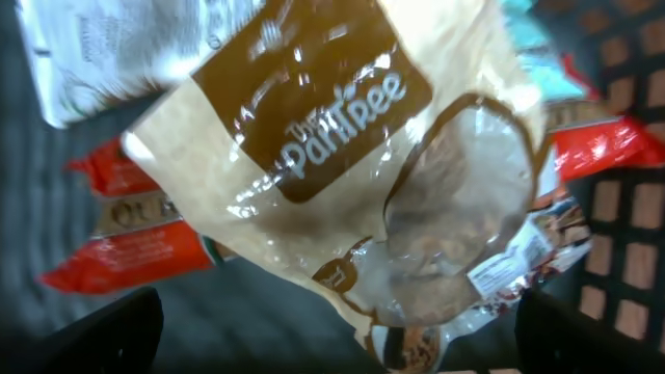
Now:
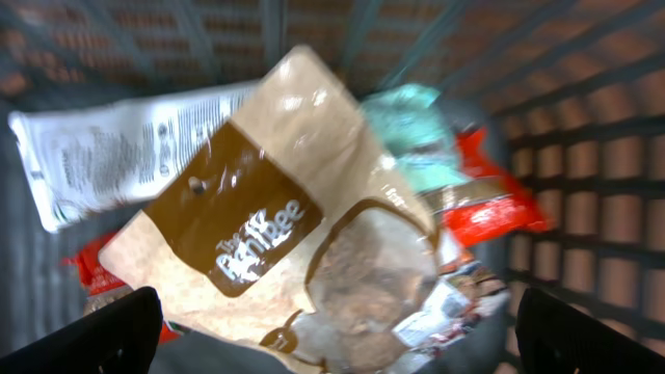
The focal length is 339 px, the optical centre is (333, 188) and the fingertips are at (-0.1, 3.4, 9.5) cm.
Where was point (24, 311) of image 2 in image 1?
[17, 227]
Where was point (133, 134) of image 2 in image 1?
[171, 3]
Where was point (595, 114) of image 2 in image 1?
out of view
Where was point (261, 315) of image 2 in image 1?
[321, 237]
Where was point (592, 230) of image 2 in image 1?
out of view
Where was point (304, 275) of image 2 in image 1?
[394, 180]
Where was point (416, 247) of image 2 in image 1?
[517, 167]
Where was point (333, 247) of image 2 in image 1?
[434, 145]
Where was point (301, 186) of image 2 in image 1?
[408, 53]
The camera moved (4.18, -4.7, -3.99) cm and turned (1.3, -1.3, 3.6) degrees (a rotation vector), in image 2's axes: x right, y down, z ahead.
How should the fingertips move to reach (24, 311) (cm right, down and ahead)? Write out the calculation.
Same point in image 1: (17, 227)
Lens distortion: small
Without the rotation = (17, 227) rotated by (-1.3, 1.3, -3.6) degrees = (33, 253)
Parallax in y = 253 − 311 = -58 px
Pixels from centre = 253 − 188 = 65 px
Depth = (focal length × move down − pixels from centre × move ahead) / parallax = (339 × (-4.7) − 65 × (-3.99)) / (-58) = (-1593.3 − (-259.35)) / (-58) = -1333.95 / (-58) = 23.0 cm
Right of the camera ≈ -21.3 cm
Down from the camera ≈ 8.4 cm
From the fingertips = (right, down, depth) − fingertips = (-21.3, 8.4, 23.0) − (-0.1, 3.4, 9.5) = (-21.2, 5.0, 13.5) cm
Would closing now pinch that exact spot? no
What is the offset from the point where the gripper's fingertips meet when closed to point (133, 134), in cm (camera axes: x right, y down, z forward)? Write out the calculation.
Same point in image 1: (171, 3)
Lens distortion: small
Without the rotation = (171, 3) rotated by (-1.3, 1.3, -3.6) degrees = (171, 25)
Parallax in y = 25 − 134 = -109 px
Pixels from centre = 25 − 188 = -163 px
Depth = (focal length × move down − pixels from centre × move ahead) / parallax = (339 × (-4.7) − (-163) × (-3.99)) / (-109) = (-1593.3 − 650.37) / (-109) = -2243.67 / (-109) = 20.6 cm
Right of the camera = (x − centre x) × depth / focal length = (133 − 333) × 20.6 / 339 = -12.2 cm
Down from the camera = (y − centre y) × depth / focal length = (134 − 188) × 20.6 / 339 = -3.3 cm
From the fingertips = (right, down, depth) − fingertips = (-12.2, -3.3, 20.6) − (-0.1, 3.4, 9.5) = (-12.1, -6.7, 11.1) cm
Would closing now pinch that exact spot? no
